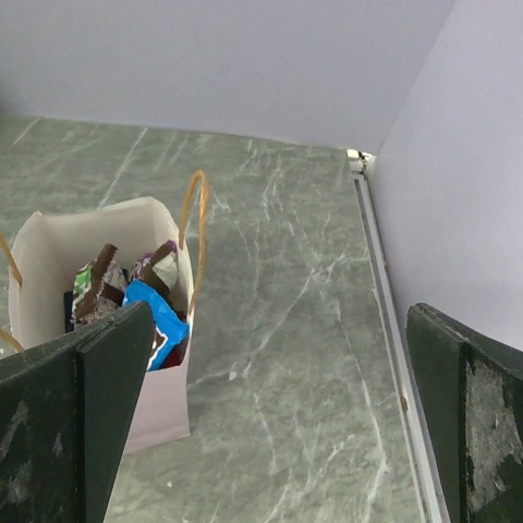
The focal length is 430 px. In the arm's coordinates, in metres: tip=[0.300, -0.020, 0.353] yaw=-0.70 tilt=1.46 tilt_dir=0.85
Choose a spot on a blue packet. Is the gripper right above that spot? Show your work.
Blue packet: pixel (170, 332)
Where the gripper would land: (222, 456)
Error right in the picture ≈ -0.053 m
Error up in the picture ≈ 0.053 m
Picture right, in the arm's axes = (cos(yaw), sin(yaw)) = (cos(-0.70), sin(-0.70)) = (0.765, -0.644)
Picture up, in the arm's axes = (-sin(yaw), cos(yaw)) = (0.644, 0.765)
Move = error right * picture right + error up * picture up = -0.053 * (0.765, -0.644) + 0.053 * (0.644, 0.765) = (-0.006, 0.075) m
Target = tip + move = (0.300, -0.020) + (-0.006, 0.075) = (0.294, 0.055) m
Length of the move = sqrt((-0.006)^2 + 0.075^2) = 0.075 m
Lined up (within 0.02 m)? 0.075 >= 0.02, so no
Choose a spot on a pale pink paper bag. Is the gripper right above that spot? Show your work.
Pale pink paper bag: pixel (53, 245)
Where the gripper would land: (222, 456)
Error right in the picture ≈ -0.154 m
Error up in the picture ≈ 0.120 m
Picture right, in the arm's axes = (cos(yaw), sin(yaw)) = (cos(-0.70), sin(-0.70)) = (0.765, -0.644)
Picture up, in the arm's axes = (-sin(yaw), cos(yaw)) = (0.644, 0.765)
Move = error right * picture right + error up * picture up = -0.154 * (0.765, -0.644) + 0.120 * (0.644, 0.765) = (-0.041, 0.191) m
Target = tip + move = (0.300, -0.020) + (-0.041, 0.191) = (0.259, 0.171) m
Length of the move = sqrt((-0.041)^2 + 0.191^2) = 0.195 m
Lined up (within 0.02 m)? 0.195 >= 0.02, so no
